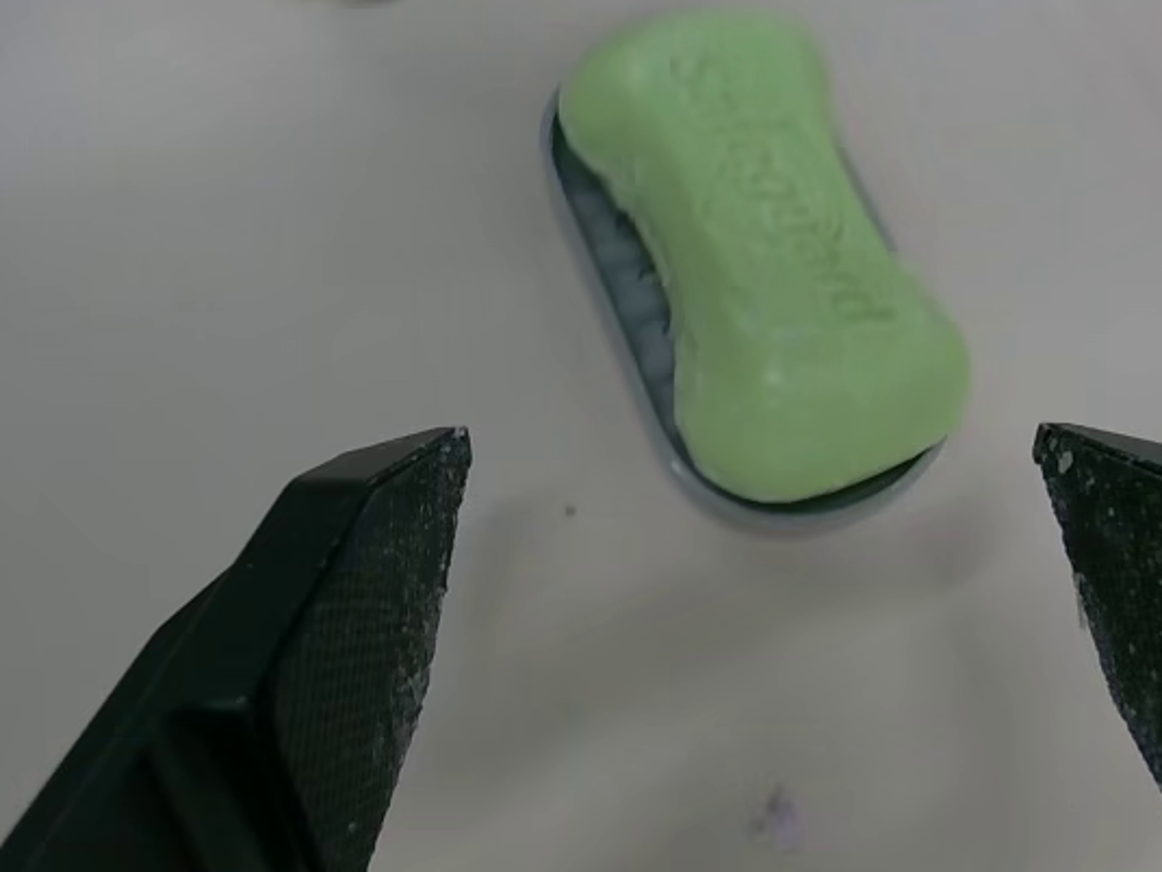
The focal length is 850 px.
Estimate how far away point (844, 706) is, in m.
0.124
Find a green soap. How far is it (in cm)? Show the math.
Pixel: (768, 250)
Edges: (634, 31), (868, 496)
Size in the image = √((868 − 634)² + (496 − 31)²) = 521 px
Physical size ≈ 9.0 cm
Distance = focal length × physical size / size in the image = 850 × 9.0 / 521 = 14.7 cm
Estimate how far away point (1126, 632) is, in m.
0.084
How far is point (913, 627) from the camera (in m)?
0.128
